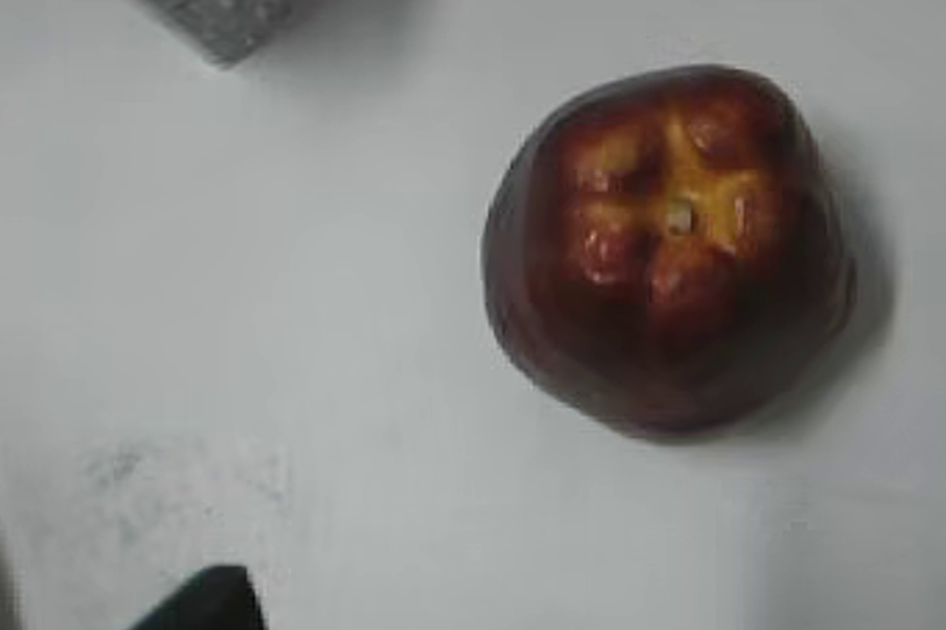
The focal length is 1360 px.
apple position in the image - (667, 248)
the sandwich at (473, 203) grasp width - not visible
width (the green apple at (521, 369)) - not in view
